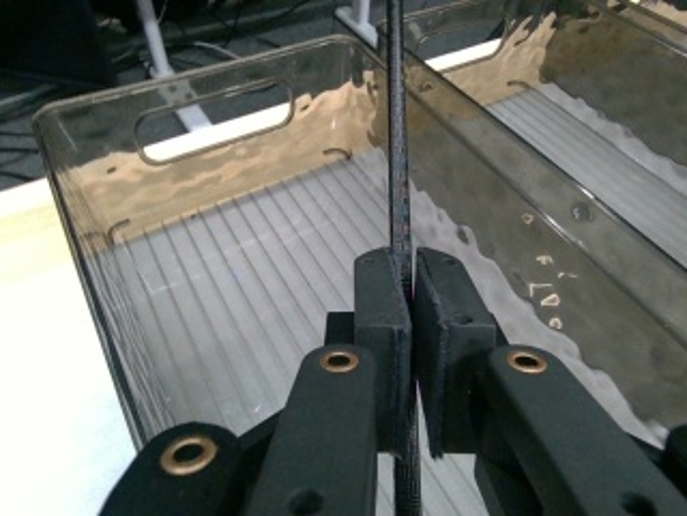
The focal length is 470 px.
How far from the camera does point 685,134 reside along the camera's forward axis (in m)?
0.287

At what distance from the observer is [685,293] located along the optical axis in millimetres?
160

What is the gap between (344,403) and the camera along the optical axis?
63mm

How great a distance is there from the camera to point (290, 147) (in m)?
0.282

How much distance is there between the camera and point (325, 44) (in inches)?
9.65

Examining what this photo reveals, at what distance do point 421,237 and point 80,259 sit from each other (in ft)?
0.547

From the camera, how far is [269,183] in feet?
0.933

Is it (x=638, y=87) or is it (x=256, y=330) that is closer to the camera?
(x=256, y=330)

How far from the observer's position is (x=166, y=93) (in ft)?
0.736

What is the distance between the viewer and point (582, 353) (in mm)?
184

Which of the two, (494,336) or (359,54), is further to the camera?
(359,54)

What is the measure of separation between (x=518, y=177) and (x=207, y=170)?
16.7cm

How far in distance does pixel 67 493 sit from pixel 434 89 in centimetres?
23.6

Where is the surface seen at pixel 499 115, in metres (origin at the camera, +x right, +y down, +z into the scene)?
(0.116, -0.106, 0.341)

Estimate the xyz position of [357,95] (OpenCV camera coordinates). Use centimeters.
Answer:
(0.8, -9.2, 26.5)

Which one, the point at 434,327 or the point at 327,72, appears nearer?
the point at 434,327

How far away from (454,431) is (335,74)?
0.224 metres

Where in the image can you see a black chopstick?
(400,138)
